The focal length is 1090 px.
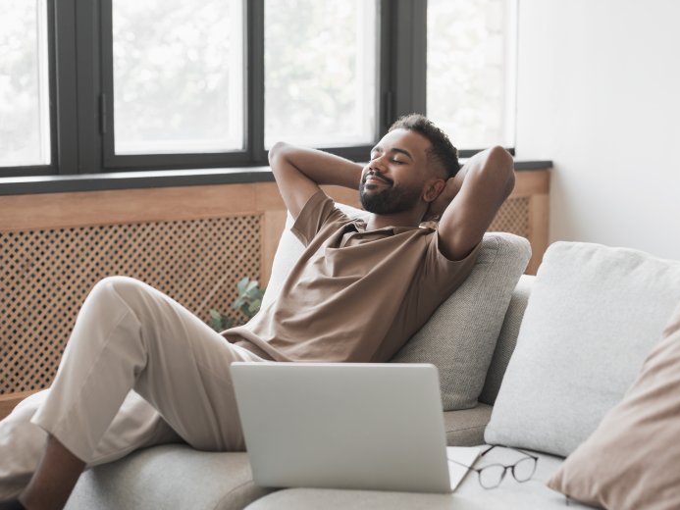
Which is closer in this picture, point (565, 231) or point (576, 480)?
point (576, 480)

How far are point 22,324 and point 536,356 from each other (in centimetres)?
200

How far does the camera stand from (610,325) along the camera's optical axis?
6.74ft

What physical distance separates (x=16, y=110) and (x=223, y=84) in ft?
2.77

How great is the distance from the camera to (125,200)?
372 cm

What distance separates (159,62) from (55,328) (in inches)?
43.6

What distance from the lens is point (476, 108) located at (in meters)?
5.10

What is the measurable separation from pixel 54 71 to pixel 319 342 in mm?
1860

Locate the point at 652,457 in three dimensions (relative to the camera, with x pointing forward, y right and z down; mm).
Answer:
(1699, 488, 317)

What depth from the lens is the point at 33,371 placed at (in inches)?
142

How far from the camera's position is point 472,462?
2052 mm

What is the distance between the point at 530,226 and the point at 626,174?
0.52 metres

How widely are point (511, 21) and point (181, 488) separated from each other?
3645mm

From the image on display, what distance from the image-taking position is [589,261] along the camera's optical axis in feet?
7.18

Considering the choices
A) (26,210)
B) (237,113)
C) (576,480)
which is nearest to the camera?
(576,480)

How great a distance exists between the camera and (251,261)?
4052 mm

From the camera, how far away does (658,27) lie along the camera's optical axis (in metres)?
4.44

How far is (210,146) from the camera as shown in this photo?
429cm

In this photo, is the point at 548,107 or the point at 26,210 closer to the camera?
the point at 26,210

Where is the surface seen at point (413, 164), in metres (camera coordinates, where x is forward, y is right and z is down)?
(2.72, 0.18, -0.23)

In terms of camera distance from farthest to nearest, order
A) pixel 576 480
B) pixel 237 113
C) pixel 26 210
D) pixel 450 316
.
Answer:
1. pixel 237 113
2. pixel 26 210
3. pixel 450 316
4. pixel 576 480

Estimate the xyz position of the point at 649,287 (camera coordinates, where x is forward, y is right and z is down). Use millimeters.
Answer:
(2046, 582, 62)

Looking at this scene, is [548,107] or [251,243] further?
[548,107]
